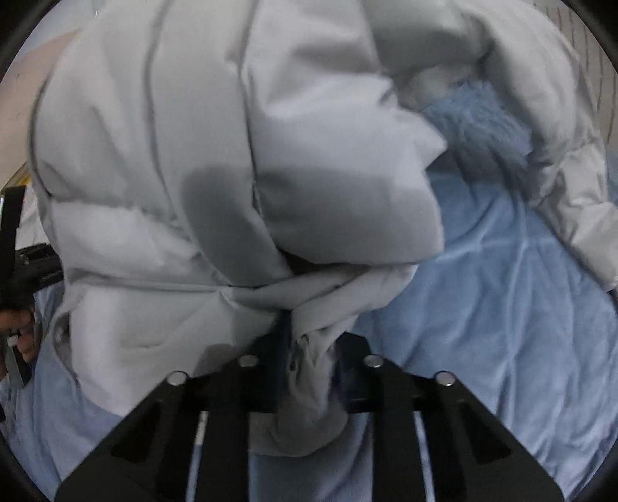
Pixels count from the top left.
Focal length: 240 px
Question: In terms of distance from the camera, does pixel 449,188 exceed pixel 346,304? (yes/no)
Answer: yes

Question: Depth estimate for pixel 483,116, please. A rough figure will do.
Answer: 30 centimeters

Question: How far is pixel 133,337 from me, looking through this camera? A rough figure will do.
Answer: 10 centimeters

Question: How far are pixel 449,188 and pixel 483,116 from each other? A rough figure will do.
Answer: 25 centimeters

Question: Looking at this photo, what's the depth of pixel 477,84? A rough figure will do.
Answer: 48 centimeters

